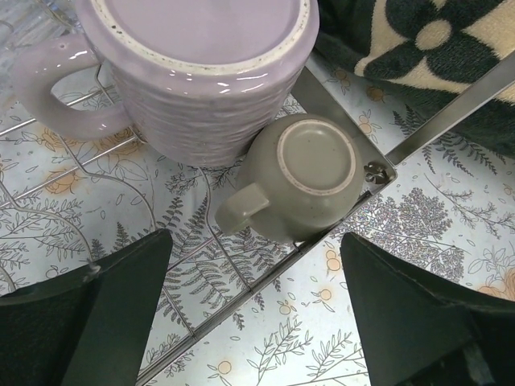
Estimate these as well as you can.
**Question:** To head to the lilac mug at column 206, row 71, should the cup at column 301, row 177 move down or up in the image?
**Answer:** up

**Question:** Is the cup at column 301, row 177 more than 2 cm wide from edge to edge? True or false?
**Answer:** True

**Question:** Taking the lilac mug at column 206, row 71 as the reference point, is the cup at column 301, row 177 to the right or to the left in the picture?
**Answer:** right

